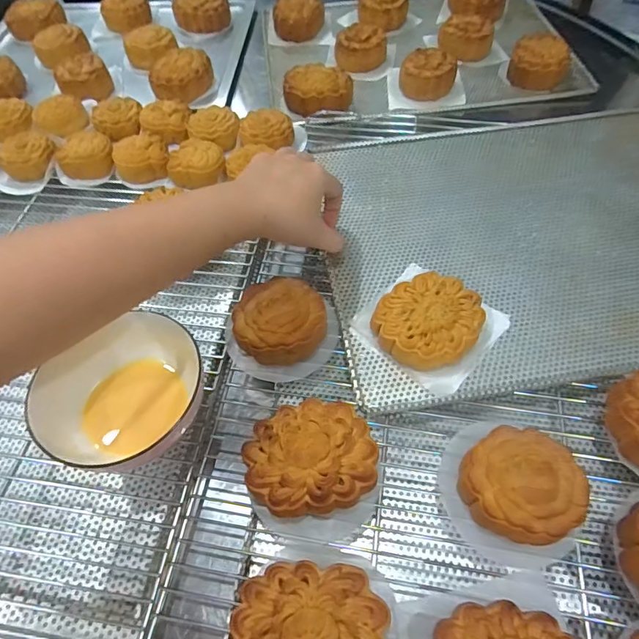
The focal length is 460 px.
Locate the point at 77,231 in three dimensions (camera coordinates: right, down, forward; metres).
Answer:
(-0.126, -0.046, 0.241)

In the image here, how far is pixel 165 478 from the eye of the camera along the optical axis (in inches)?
14.29

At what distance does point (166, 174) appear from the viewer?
50.6 centimetres

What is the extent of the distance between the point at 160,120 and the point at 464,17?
467 mm

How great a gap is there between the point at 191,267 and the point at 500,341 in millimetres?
256

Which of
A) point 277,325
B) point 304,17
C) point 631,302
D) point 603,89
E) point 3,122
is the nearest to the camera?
point 277,325

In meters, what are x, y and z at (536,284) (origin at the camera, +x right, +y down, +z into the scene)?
(0.198, -0.032, 0.423)

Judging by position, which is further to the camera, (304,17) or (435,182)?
(304,17)

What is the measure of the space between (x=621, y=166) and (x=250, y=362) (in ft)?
1.477

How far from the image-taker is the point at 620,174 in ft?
1.638

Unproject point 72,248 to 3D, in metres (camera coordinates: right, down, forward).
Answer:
(-0.126, -0.036, 0.237)

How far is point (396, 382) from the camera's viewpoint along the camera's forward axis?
371 millimetres

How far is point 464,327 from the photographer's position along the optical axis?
371 mm

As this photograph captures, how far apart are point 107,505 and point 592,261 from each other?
0.470 meters

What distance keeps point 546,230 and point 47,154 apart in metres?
0.542

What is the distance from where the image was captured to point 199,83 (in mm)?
640

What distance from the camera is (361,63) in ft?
2.173

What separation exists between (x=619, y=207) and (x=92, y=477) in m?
0.553

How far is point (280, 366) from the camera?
1.260 ft

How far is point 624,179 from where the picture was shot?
1.623 ft

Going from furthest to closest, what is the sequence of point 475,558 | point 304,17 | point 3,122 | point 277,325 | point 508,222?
point 304,17 > point 3,122 > point 508,222 > point 277,325 > point 475,558

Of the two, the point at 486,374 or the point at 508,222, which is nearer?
the point at 486,374

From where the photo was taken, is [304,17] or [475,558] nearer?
[475,558]
